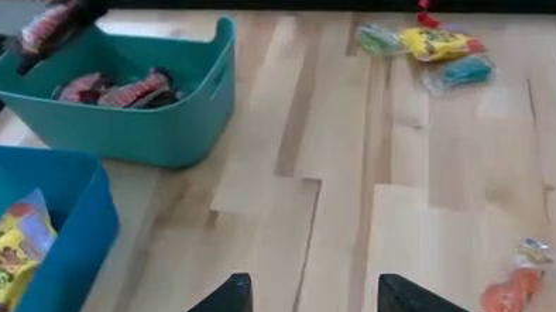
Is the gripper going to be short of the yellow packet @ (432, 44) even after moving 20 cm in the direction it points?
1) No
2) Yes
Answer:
2) Yes
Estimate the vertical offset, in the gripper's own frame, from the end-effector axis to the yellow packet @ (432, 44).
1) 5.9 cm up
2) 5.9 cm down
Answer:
1) 5.9 cm up
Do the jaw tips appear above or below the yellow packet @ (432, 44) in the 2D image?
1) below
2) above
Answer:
1) below
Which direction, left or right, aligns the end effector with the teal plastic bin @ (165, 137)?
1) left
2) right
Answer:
1) left
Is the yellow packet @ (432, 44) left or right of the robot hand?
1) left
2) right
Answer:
2) right
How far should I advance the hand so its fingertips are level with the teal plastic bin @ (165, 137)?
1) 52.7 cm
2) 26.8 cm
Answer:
2) 26.8 cm
